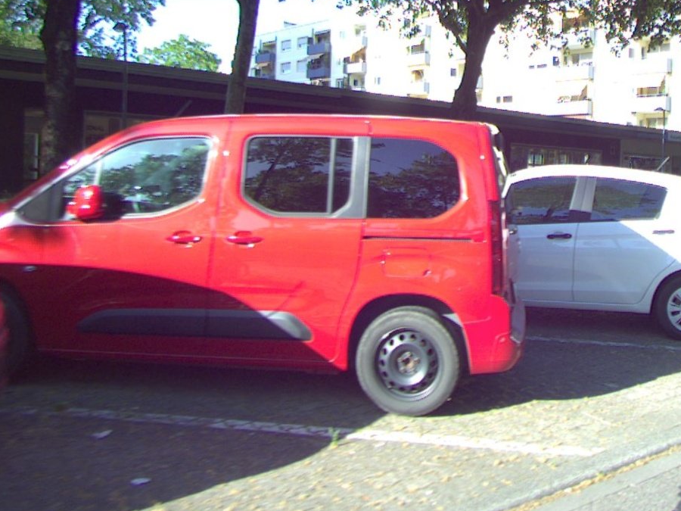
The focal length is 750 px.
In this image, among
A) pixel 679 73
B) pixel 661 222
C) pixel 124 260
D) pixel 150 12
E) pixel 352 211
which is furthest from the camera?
pixel 679 73

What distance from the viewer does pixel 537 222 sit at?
22.4 ft

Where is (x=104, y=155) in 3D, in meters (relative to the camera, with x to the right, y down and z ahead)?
(-1.48, -0.62, 4.99)

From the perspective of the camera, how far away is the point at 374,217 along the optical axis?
4.61m

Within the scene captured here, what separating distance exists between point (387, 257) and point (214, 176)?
3.96ft

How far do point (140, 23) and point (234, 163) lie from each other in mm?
43546

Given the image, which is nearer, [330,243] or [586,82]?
[330,243]

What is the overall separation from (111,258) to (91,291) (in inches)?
9.5

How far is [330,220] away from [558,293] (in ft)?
10.0

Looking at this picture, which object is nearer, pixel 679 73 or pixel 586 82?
pixel 679 73

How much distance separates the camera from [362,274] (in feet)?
15.2

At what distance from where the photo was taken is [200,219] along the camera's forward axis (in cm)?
486

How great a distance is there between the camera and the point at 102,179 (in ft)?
16.5

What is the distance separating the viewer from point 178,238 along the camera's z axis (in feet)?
16.0

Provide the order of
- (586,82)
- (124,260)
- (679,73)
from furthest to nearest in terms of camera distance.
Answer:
(586,82)
(679,73)
(124,260)

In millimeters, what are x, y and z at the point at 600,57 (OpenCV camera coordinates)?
(21004, -15303, 57590)

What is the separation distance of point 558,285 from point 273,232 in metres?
3.21

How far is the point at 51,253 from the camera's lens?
511cm

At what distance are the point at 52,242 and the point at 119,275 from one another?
1.61 ft

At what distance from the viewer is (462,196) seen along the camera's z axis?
4500 mm

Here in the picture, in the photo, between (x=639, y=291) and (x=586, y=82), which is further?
(x=586, y=82)

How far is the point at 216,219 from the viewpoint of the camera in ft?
15.8

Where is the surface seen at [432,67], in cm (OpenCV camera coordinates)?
(922, -1817, 7392)
